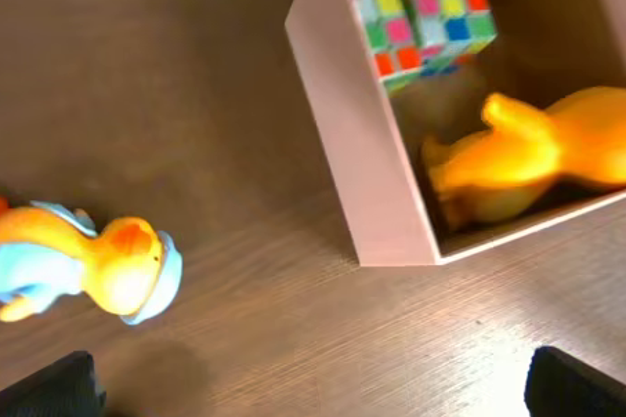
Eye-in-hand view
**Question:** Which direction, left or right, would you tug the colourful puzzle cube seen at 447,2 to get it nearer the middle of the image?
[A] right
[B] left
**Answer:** B

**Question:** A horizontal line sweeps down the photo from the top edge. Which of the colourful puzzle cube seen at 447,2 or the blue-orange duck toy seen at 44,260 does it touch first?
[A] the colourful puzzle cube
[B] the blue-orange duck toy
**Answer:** A

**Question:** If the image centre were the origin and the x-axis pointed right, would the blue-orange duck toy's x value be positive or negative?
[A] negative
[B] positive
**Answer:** A

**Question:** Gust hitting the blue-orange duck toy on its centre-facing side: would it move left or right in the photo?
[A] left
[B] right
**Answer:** A

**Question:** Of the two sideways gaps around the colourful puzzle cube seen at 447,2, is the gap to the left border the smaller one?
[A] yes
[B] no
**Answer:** B

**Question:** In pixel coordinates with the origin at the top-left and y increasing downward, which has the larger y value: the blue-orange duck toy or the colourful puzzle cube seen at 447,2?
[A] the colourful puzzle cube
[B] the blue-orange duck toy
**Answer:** B

